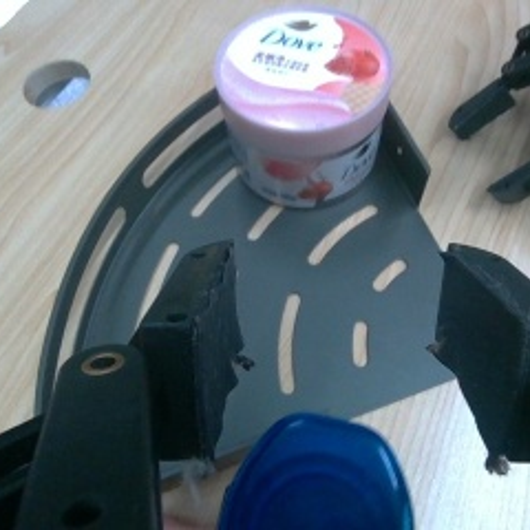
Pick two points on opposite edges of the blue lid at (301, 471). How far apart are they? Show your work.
Real span ≈ 2.9 cm
Edges: (239, 471), (400, 471)
Apparent span = 400 - 239 = 161 px
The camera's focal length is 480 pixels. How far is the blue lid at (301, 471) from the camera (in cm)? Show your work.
Distance = focal length × real span / apparent span = 480 × 2.9 / 161 = 8.6 cm
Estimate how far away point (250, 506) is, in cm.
8.3
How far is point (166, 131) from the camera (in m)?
0.28
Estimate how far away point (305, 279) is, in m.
0.28
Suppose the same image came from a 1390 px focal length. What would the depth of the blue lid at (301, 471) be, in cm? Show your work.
Distance = focal length × real span / apparent span = 1390 × 2.9 / 161 = 25.0 cm
